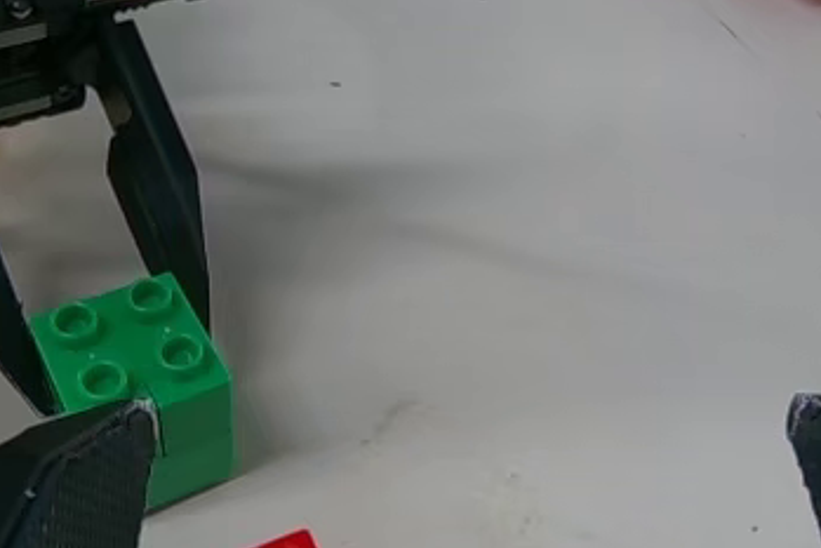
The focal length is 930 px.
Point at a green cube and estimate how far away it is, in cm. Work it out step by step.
Location: (123, 344)
Opposite edges: (62, 404), (212, 347)
Size in pixels = √((212 − 62)² + (404 − 347)²) = 160 px
True size ≈ 3.0 cm
Depth = focal length × true size ÷ size in pixels = 930 × 3.0 ÷ 160 = 17.4 cm
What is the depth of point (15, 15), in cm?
18.3
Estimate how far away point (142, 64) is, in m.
0.21
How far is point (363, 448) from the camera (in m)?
0.21
